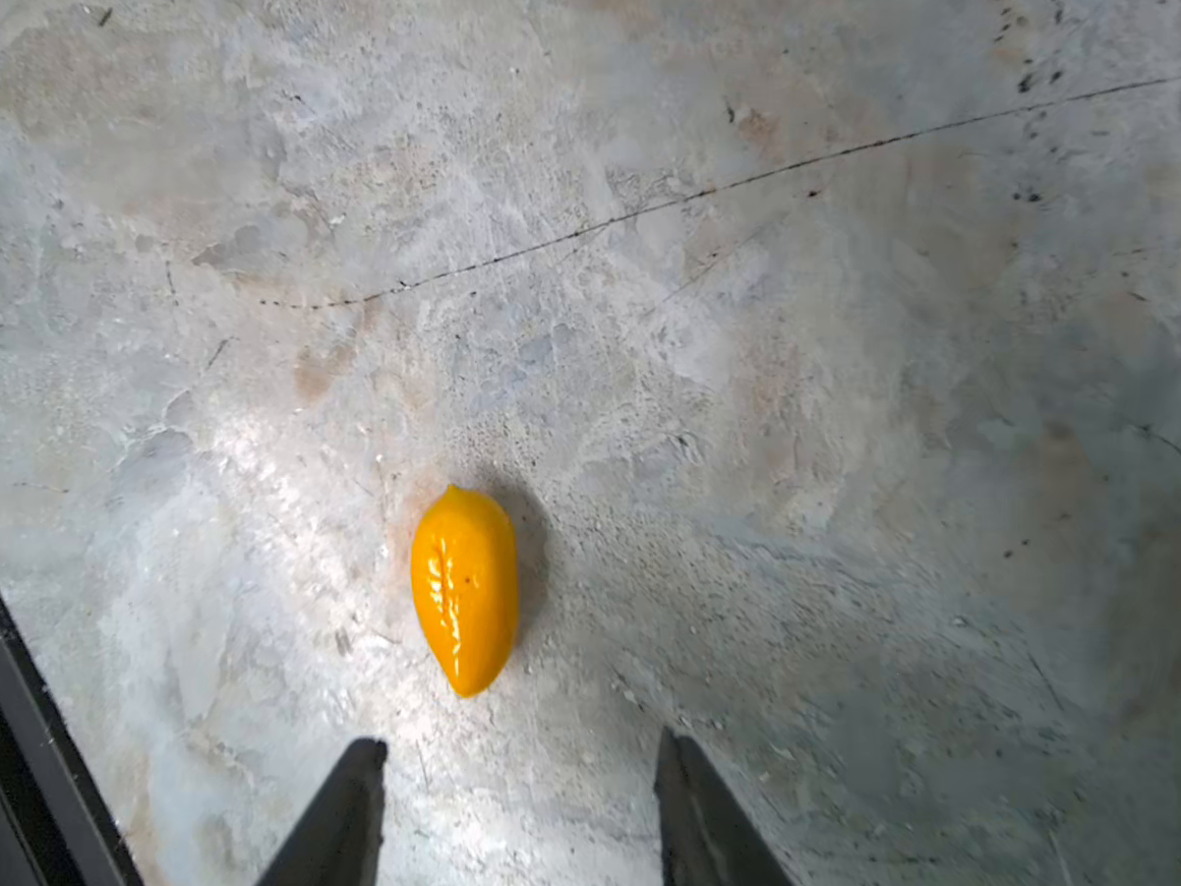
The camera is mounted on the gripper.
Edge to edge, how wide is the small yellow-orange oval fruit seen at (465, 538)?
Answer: 2.2 centimeters
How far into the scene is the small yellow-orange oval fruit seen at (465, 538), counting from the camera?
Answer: 14.4 centimeters
